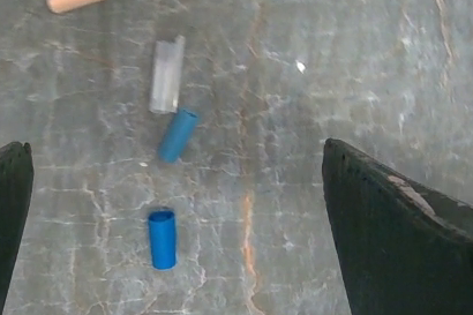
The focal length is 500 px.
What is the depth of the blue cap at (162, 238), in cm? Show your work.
Real size: about 3.4 cm
Edges: (162, 210), (162, 269)
Size in pixels = 269 - 210 = 59 px
Distance = focal length * real size / size in pixels = 500 * 3.4 / 59 = 28.8 cm
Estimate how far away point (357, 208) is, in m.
0.119
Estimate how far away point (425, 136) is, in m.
0.282
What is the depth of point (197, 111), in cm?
28.7
